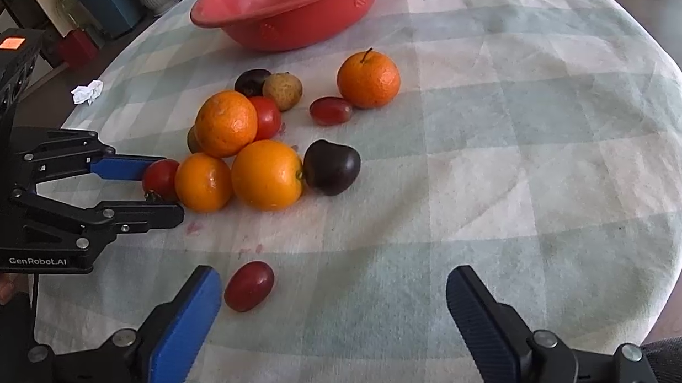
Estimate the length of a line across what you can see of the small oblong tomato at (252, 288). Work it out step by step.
True size ~ 1.9 cm
Opposite edges: (233, 274), (265, 298)
Size in the image = sqrt((265 - 233)**2 + (298 - 274)**2) = 40 px
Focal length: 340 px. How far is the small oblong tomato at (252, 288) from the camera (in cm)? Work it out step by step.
Distance = focal length * true size / size in the image = 340 * 1.9 / 40 = 16.1 cm
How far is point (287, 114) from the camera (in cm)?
23.0
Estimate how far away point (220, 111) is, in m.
0.17
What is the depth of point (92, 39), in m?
2.12
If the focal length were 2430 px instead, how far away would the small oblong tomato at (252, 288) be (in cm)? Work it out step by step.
Distance = focal length * true size / size in the image = 2430 * 1.9 / 40 = 115.4 cm
